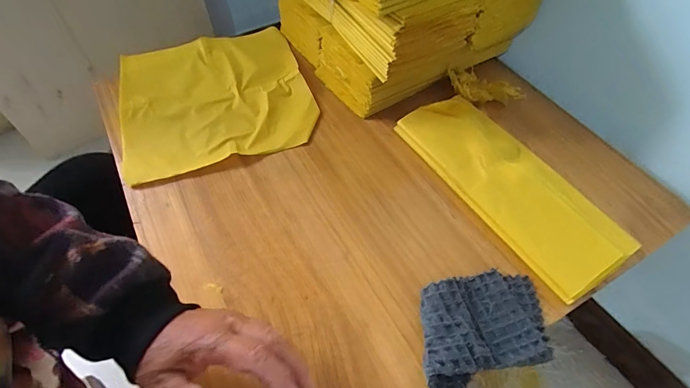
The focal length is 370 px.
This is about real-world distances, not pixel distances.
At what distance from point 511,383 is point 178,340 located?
0.749m

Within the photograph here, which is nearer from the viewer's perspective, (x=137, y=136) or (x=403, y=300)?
(x=403, y=300)

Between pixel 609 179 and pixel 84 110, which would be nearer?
pixel 609 179

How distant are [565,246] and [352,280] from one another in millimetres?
256

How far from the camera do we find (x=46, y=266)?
0.272m

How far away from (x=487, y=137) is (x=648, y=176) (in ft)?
0.763

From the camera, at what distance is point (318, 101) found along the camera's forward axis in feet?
1.961

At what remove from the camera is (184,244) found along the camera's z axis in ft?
1.440

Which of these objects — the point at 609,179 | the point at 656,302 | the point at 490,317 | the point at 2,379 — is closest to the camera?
the point at 2,379

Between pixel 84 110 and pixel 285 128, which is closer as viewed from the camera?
pixel 285 128

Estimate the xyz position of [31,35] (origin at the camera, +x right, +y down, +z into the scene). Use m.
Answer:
(-0.741, -0.374, 0.862)

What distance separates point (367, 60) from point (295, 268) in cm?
30.2

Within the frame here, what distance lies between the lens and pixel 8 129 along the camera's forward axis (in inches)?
39.83

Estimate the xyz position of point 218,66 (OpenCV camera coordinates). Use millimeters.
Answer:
(-219, -221, 634)

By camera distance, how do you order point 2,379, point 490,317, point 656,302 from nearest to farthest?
point 2,379
point 490,317
point 656,302

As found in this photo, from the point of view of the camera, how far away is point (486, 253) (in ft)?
1.483

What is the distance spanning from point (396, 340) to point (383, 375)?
3.7cm

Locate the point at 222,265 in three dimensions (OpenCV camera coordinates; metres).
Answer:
(-0.143, 0.084, 0.427)

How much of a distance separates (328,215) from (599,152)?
1.382ft

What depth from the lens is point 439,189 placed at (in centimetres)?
49.5

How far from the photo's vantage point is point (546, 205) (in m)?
0.458

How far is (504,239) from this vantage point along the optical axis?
1.494 feet

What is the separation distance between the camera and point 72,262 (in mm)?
273
